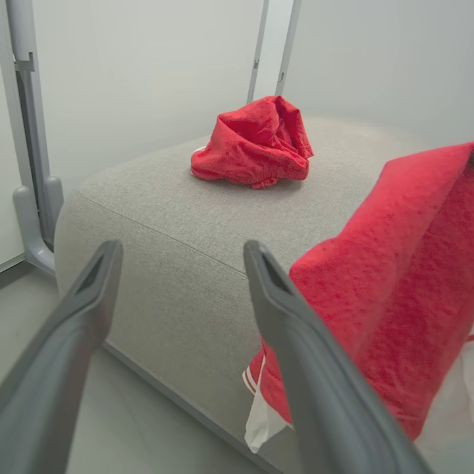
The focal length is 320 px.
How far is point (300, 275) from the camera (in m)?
0.166
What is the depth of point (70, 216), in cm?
47.4
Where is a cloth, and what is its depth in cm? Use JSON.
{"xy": [256, 153], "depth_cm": 41.4}
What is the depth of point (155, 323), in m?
0.407
